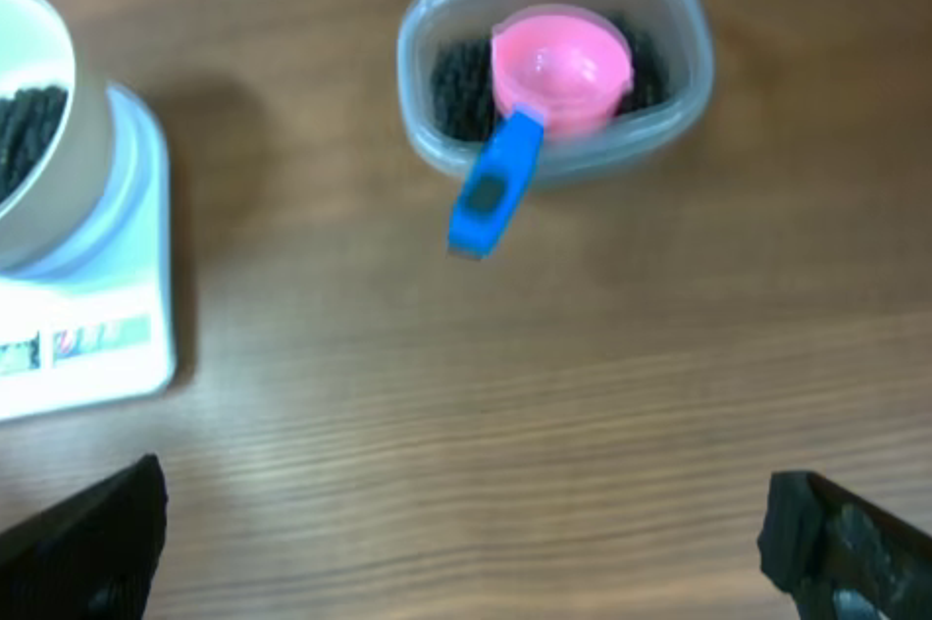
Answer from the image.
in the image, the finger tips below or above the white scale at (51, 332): Below
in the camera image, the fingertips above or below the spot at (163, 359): Below
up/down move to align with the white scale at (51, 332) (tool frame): Down 12 centimetres
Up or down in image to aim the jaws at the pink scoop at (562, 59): Up
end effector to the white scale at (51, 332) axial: 26 centimetres
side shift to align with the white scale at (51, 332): Left 26 centimetres
